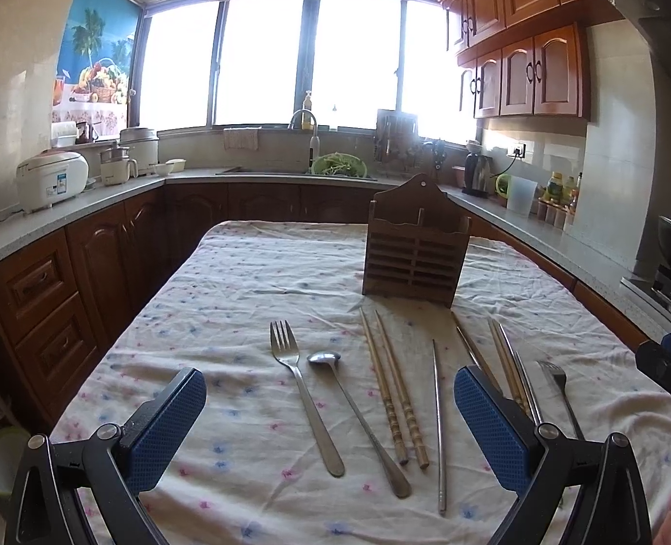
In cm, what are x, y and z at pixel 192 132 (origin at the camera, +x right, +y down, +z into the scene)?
(-94.7, -94.2, 169.0)

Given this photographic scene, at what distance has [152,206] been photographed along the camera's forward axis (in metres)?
1.212

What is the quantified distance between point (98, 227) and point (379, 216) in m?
0.996

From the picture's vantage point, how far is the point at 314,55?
5.533 ft

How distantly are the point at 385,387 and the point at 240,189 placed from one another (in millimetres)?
1273

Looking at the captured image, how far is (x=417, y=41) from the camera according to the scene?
1.642 meters

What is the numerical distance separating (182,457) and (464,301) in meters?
0.433

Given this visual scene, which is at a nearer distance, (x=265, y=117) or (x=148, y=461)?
(x=148, y=461)

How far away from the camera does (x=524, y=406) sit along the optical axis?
0.242 metres

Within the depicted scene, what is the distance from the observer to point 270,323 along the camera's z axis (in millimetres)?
329

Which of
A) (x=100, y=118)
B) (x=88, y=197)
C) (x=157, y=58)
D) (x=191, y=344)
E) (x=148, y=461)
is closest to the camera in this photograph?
(x=148, y=461)

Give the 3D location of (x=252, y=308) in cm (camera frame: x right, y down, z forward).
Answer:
(-10.8, 4.7, 37.9)

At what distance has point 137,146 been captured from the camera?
134.0 cm

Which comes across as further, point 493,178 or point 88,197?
point 493,178

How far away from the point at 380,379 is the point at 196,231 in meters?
1.381

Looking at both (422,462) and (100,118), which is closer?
(422,462)

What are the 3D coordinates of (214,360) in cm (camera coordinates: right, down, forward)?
(-12.3, 9.0, 28.1)

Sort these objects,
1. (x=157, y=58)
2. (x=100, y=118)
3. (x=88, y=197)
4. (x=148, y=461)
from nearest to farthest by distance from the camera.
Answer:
(x=148, y=461) → (x=88, y=197) → (x=100, y=118) → (x=157, y=58)

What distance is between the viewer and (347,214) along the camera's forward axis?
1408 millimetres

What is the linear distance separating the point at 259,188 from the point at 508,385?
129.7 cm

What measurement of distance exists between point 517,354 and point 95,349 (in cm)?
122.3

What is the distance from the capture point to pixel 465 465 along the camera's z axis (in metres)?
0.188

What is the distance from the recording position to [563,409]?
0.760 ft
